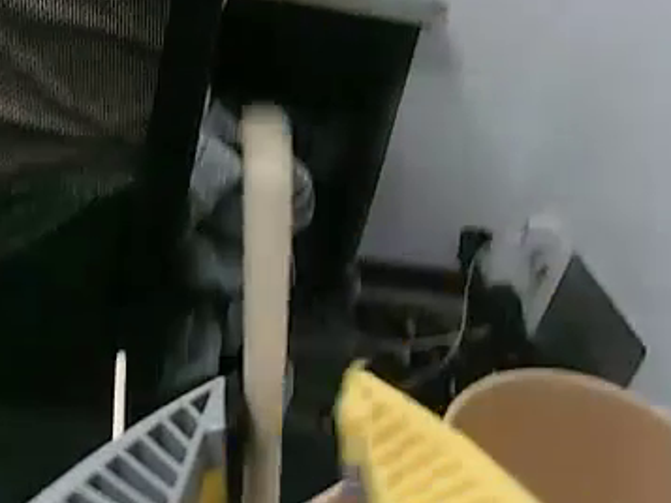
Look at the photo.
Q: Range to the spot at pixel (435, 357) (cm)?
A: 171.2 centimeters or so.
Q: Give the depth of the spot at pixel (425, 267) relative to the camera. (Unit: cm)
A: 175.2 centimeters from the camera.
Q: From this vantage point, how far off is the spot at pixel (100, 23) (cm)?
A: Its depth is about 52.8 centimeters.
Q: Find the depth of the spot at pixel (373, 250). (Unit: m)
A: 1.717 meters.
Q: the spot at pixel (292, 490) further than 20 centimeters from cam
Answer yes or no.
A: yes
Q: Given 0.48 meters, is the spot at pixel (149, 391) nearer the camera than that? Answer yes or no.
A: no
